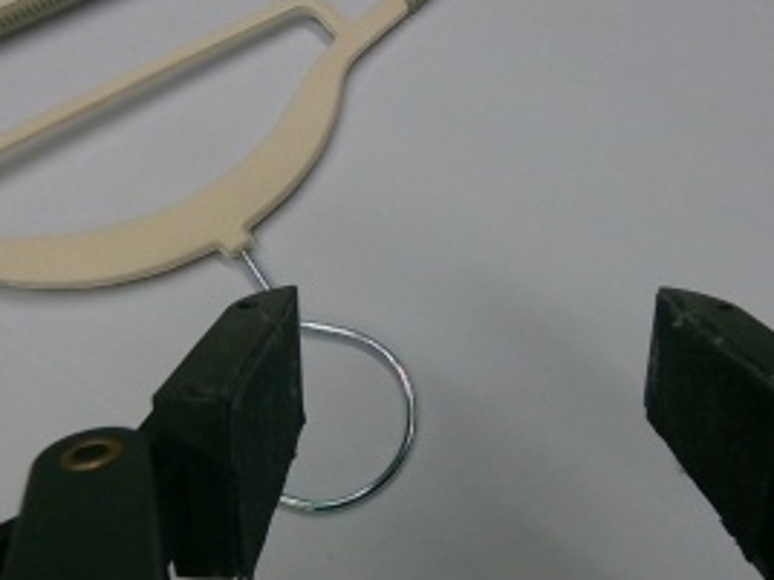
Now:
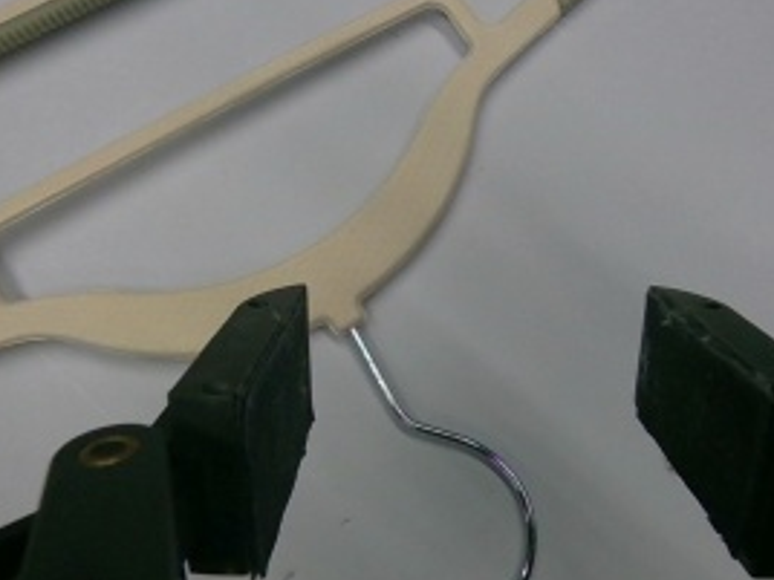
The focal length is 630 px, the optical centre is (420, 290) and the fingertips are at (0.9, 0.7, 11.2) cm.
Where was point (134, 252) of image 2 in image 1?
[43, 208]
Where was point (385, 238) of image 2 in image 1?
[267, 179]
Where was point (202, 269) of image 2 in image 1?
[106, 216]
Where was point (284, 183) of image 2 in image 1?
[178, 147]
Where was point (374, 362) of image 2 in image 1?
[263, 278]
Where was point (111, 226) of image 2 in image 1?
[21, 189]
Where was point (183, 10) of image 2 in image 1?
[89, 27]
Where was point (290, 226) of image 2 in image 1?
[184, 179]
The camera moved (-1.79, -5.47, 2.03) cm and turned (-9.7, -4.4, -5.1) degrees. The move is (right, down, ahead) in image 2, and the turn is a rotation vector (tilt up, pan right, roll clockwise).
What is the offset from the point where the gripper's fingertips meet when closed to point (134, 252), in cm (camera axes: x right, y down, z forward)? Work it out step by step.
Same point in image 1: (43, 208)
Lens distortion: small
With the camera's turn undone = (43, 208) rotated by (9.7, 4.4, 5.1) degrees = (106, 70)
Disparity in y = 70 - 252 = -182 px
Pixels from centre = 70 - 290 = -220 px
Depth = (focal length · move down - pixels from centre · move ahead) / disparity = (630 · (-5.47) - (-220) · 2.03) / (-182) = (-3446.1 - (-446.6)) / (-182) = -2999.5 / (-182) = 16.5 cm
Right of the camera = (x - centre x) · depth / focal length = (134 - 420) · 16.5 / 630 = -7.5 cm
Down from the camera = (y - centre y) · depth / focal length = (252 - 290) · 16.5 / 630 = -1.0 cm
Offset = (right, down, depth) - fingertips = (-7.5, -1.0, 16.5) - (0.9, 0.7, 11.2) = (-8.4, -1.7, 5.3) cm
Between the fingers? no
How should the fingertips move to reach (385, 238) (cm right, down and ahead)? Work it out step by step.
Same point in image 1: (267, 179)
Lens distortion: small
With the camera's turn undone = (267, 179) rotated by (9.7, 4.4, 5.1) degrees = (327, 56)
Disparity in y = 56 - 238 = -182 px
Pixels from centre = 56 - 290 = -234 px
Depth = (focal length · move down - pixels from centre · move ahead) / disparity = (630 · (-5.47) - (-234) · 2.03) / (-182) = (-3446.1 - (-475.02)) / (-182) = -2971.08 / (-182) = 16.3 cm
Right of the camera = (x - centre x) · depth / focal length = (385 - 420) · 16.3 / 630 = -0.9 cm
Down from the camera = (y - centre y) · depth / focal length = (238 - 290) · 16.3 / 630 = -1.3 cm
Offset = (right, down, depth) - fingertips = (-0.9, -1.3, 16.3) - (0.9, 0.7, 11.2) = (-1.8, -2.0, 5.1) cm
Between the fingers? no
